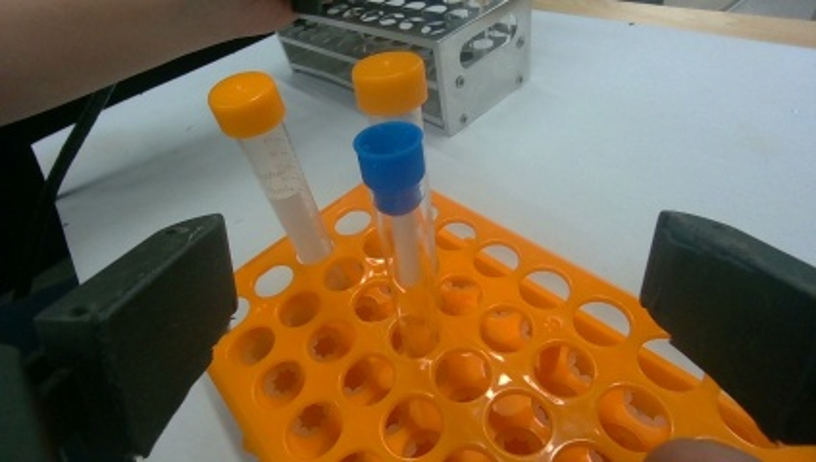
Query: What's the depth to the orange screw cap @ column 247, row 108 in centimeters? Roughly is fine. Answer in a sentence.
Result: The distance from the camera to the orange screw cap @ column 247, row 108 is 12 cm.
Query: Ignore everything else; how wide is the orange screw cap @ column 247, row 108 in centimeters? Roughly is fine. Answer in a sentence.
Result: Measured across, the orange screw cap @ column 247, row 108 comes to 2 cm.
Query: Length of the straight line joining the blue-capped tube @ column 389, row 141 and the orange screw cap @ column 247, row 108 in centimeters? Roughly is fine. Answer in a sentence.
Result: The segment joining the blue-capped tube @ column 389, row 141 and the orange screw cap @ column 247, row 108 has a length of 5 cm.
